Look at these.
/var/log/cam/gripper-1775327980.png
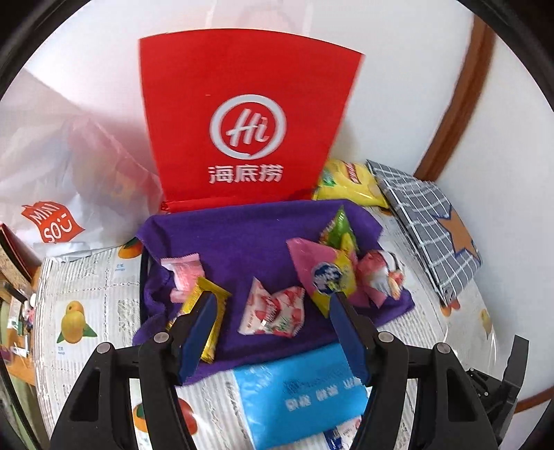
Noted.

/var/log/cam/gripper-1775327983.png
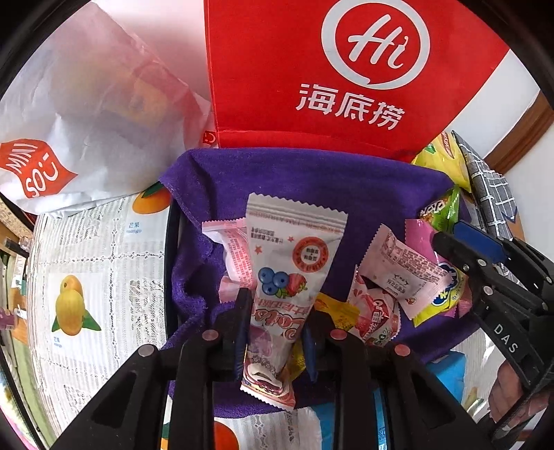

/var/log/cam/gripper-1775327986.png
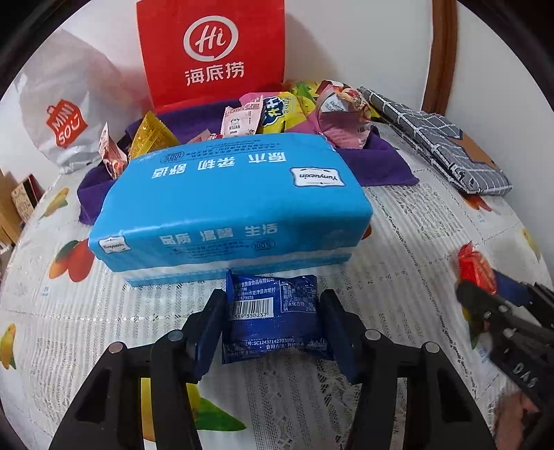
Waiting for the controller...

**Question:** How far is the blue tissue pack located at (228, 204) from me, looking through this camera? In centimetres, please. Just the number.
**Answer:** 9.4

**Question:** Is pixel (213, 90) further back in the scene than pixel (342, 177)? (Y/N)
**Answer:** Y

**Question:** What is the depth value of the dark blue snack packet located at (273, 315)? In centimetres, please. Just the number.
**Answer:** 10.1

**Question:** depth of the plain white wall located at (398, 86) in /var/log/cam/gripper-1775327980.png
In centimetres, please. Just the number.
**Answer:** 30.7

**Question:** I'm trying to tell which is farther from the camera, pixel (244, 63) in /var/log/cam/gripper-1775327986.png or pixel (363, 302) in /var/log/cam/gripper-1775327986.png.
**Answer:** pixel (244, 63) in /var/log/cam/gripper-1775327986.png

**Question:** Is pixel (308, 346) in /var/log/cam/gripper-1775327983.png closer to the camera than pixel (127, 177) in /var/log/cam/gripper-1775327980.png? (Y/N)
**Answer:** Y

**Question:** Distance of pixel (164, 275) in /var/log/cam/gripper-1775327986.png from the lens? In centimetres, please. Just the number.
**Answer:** 11.7

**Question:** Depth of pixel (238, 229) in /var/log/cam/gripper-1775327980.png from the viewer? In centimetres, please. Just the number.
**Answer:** 31.3

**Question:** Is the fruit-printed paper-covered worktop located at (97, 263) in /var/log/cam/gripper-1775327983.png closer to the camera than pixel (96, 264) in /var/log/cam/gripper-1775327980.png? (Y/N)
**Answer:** Y

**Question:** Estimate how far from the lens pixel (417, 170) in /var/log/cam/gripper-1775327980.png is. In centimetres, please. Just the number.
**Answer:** 53.8

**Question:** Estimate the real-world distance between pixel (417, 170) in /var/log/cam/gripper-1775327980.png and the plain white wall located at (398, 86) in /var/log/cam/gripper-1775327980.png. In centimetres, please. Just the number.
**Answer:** 31.6

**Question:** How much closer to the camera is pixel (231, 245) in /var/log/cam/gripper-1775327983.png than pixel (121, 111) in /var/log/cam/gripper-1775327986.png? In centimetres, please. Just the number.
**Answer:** 9.2

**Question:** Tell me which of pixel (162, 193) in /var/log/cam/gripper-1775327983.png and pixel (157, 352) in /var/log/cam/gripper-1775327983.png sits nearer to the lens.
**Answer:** pixel (157, 352) in /var/log/cam/gripper-1775327983.png

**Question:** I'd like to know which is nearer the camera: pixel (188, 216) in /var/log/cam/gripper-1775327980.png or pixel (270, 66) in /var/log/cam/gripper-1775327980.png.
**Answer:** pixel (270, 66) in /var/log/cam/gripper-1775327980.png

